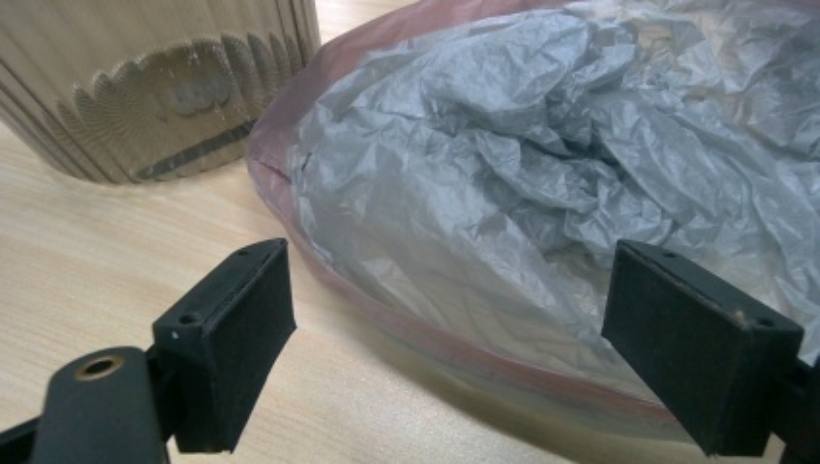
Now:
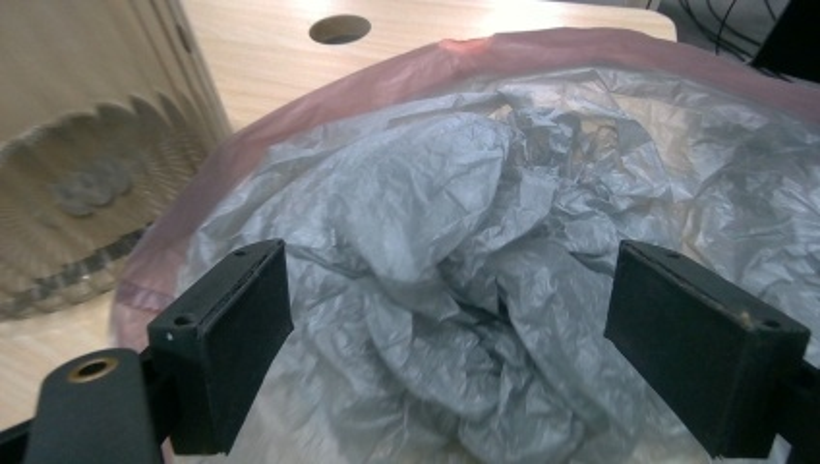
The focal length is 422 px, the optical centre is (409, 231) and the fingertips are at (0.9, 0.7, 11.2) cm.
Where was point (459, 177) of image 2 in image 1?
[552, 42]
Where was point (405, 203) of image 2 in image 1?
[502, 70]
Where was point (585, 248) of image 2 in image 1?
[657, 104]
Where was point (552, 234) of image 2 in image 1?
[630, 91]
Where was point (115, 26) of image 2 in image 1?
out of view
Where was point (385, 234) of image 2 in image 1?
[487, 93]
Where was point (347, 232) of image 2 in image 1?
[452, 93]
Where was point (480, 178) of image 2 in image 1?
[570, 42]
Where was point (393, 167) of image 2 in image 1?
[488, 47]
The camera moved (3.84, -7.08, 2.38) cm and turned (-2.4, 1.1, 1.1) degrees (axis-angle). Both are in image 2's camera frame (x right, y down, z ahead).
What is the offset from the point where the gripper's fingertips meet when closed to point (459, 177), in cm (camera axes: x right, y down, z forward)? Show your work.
Same point in image 1: (552, 42)
Lens distortion: small
Corrected for the turn = (552, 42) rotated by (2.4, -1.1, -1.1) degrees = (542, 19)
Parallax in y = 19 - 177 = -158 px
Pixels from centre = 19 - 231 = -212 px
Depth = (focal length * move down - pixels from centre * move ahead) / parallax = (422 * (-7.08) - (-212) * 2.38) / (-158) = (-2987.76 - (-504.56)) / (-158) = -2483.2 / (-158) = 15.7 cm
Right of the camera = (x - centre x) * depth / focal length = (459 - 409) * 15.7 / 422 = 1.9 cm
Down from the camera = (y - centre y) * depth / focal length = (177 - 231) * 15.7 / 422 = -2.0 cm
From the fingertips = (right, down, depth) - fingertips = (1.9, -2.0, 15.7) - (0.9, 0.7, 11.2) = (1.0, -2.7, 4.5) cm
Is that point where the fingertips would close? no
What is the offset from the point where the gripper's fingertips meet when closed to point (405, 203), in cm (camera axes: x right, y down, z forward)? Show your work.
Same point in image 1: (502, 70)
Lens distortion: small
Corrected for the turn = (502, 70) rotated by (2.4, -1.1, -1.1) degrees = (492, 48)
Parallax in y = 48 - 203 = -155 px
Pixels from centre = 48 - 231 = -183 px
Depth = (focal length * move down - pixels from centre * move ahead) / parallax = (422 * (-7.08) - (-183) * 2.38) / (-155) = (-2987.76 - (-435.54)) / (-155) = -2552.22 / (-155) = 16.5 cm
Right of the camera = (x - centre x) * depth / focal length = (405 - 409) * 16.5 / 422 = -0.2 cm
Down from the camera = (y - centre y) * depth / focal length = (203 - 231) * 16.5 / 422 = -1.1 cm
From the fingertips = (right, down, depth) - fingertips = (-0.2, -1.1, 16.5) - (0.9, 0.7, 11.2) = (-1.1, -1.8, 5.3) cm
Is that point where the fingertips would close? no
